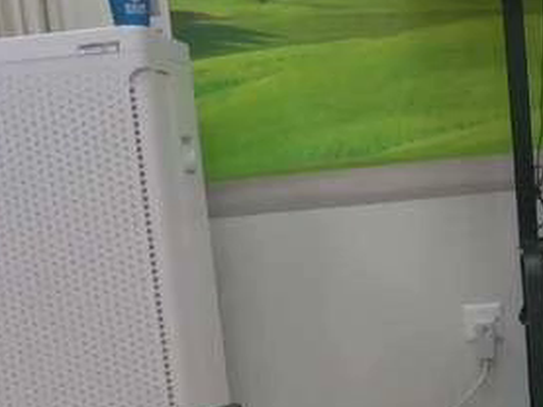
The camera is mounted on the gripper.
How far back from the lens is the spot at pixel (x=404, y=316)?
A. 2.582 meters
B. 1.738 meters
B. 1.738 meters
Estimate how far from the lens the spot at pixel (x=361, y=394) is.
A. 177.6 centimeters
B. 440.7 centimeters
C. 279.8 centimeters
A. 177.6 centimeters
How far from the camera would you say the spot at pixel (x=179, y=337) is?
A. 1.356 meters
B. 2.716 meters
A. 1.356 meters
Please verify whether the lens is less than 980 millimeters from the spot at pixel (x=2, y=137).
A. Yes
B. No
B. No
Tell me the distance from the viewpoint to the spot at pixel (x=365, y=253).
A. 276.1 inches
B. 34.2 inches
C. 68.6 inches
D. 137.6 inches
C. 68.6 inches
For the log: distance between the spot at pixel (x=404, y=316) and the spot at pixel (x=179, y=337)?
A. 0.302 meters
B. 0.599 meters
B. 0.599 meters
